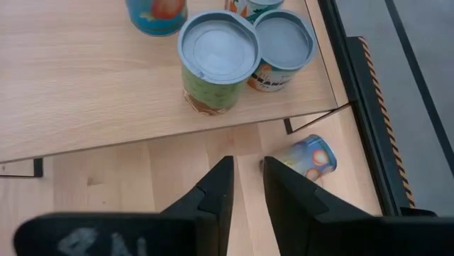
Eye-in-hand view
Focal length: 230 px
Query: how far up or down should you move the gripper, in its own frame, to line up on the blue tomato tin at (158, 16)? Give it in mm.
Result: Move 79 millimeters up.
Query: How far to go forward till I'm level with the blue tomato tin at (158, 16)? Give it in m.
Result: Around 0.158 meters to go.
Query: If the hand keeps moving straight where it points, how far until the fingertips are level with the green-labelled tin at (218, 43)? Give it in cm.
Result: About 9.4 centimeters, forward only.
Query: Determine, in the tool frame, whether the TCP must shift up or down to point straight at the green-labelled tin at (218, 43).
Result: The gripper should go up.
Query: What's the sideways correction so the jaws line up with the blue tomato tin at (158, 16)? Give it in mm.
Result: 78 millimeters to the left or so.
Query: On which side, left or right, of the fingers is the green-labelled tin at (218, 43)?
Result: That's left.
